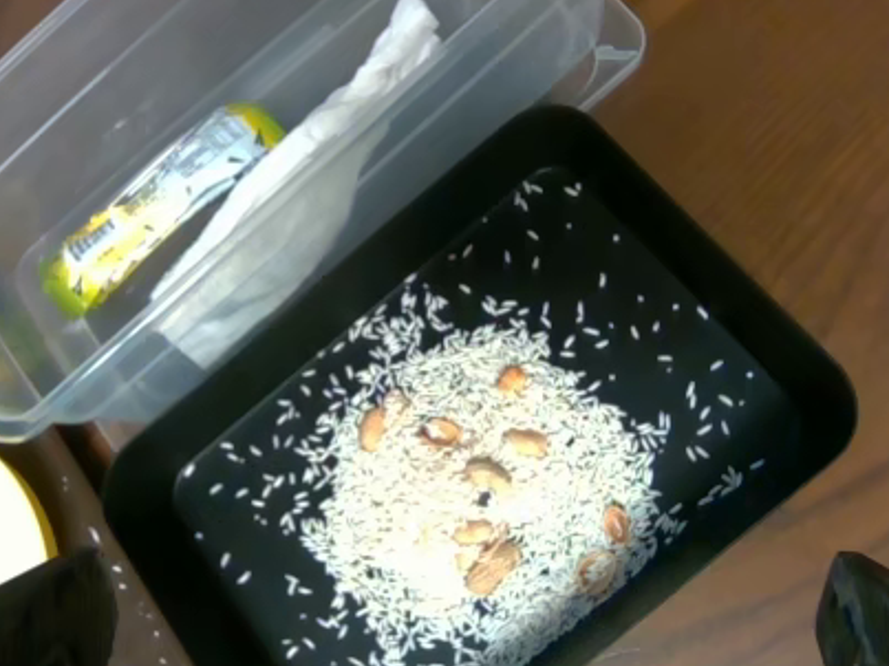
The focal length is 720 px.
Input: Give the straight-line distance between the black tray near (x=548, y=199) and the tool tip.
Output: roughly 268 mm
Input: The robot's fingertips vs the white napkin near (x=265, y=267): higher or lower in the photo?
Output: lower
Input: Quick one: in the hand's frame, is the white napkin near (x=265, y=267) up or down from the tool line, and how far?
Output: down 23 mm
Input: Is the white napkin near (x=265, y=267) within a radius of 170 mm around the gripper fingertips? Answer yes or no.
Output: no
